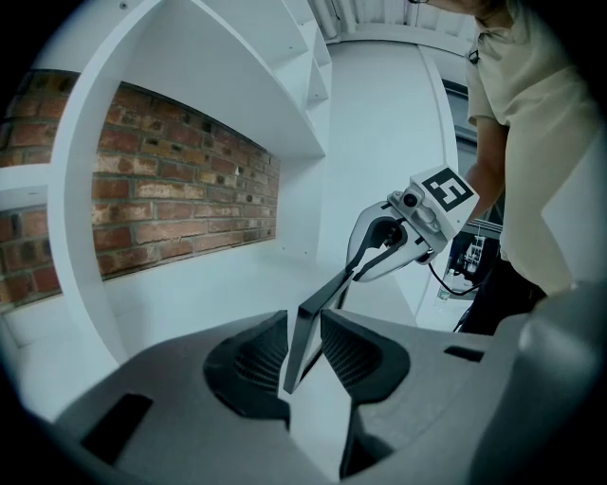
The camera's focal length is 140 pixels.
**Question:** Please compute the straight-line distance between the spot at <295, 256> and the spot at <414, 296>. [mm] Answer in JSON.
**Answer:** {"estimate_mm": 882}

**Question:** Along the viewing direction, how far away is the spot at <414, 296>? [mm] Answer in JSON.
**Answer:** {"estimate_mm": 831}

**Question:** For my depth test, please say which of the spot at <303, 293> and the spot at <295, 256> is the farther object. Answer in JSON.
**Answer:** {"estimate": "spot at <295, 256>"}

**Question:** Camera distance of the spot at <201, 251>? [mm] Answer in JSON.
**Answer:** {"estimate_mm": 451}

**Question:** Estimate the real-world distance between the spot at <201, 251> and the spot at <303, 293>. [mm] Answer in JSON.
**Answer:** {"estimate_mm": 391}

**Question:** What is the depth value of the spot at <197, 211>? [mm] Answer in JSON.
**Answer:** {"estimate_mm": 414}

